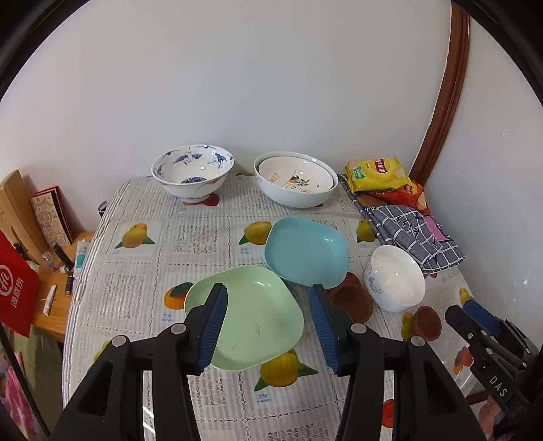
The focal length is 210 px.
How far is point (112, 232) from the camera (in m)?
0.343
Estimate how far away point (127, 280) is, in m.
0.283
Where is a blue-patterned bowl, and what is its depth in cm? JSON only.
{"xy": [189, 172], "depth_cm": 46.7}
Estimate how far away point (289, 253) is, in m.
0.362
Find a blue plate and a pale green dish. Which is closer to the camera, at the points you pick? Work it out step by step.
Blue plate: pixel (304, 251), depth: about 37.0 cm
Pale green dish: pixel (263, 325), depth: about 26.6 cm
Compare the depths: 26.6 < 37.0
Closer: pale green dish
